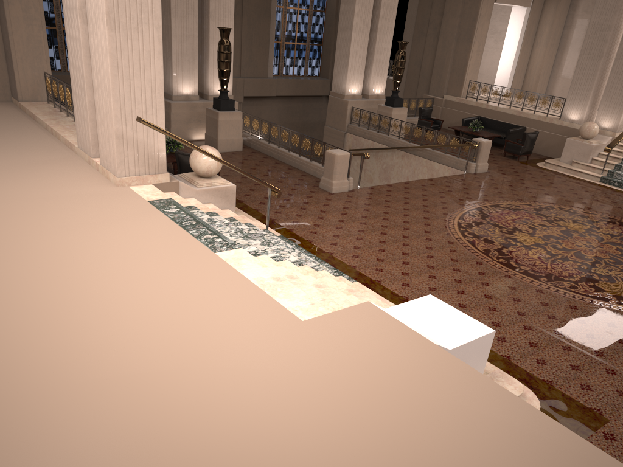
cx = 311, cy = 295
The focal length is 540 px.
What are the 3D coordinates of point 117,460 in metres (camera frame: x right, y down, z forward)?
(-1.09, 0.93, 3.01)

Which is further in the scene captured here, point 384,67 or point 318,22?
point 318,22

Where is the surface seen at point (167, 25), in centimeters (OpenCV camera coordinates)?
(-351, -659, 1308)

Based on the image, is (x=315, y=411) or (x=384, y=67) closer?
(x=315, y=411)

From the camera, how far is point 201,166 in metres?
8.09

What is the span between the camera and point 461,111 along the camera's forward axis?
19.0m

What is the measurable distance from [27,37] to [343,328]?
10.1m

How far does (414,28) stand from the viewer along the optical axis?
20208 millimetres

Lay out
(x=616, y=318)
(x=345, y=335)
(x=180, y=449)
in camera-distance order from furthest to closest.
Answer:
1. (x=616, y=318)
2. (x=345, y=335)
3. (x=180, y=449)

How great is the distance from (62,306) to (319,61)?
22894mm

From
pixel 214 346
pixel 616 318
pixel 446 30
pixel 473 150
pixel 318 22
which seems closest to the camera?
pixel 214 346

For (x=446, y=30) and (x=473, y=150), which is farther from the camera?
(x=446, y=30)

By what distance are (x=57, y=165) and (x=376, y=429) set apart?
6651 millimetres

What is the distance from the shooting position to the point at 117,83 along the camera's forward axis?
6.67 metres

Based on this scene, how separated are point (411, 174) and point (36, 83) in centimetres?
965

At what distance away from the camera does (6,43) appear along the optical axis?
1079 cm

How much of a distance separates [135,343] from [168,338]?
0.25 metres

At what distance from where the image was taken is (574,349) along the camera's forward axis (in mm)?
6459

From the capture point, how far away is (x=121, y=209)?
6491 mm

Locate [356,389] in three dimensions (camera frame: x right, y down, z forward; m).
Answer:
(0.32, 0.67, 3.79)

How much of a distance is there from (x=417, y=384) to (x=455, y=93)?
59.0 feet

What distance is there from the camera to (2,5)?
10404 mm

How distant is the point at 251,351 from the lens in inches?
161
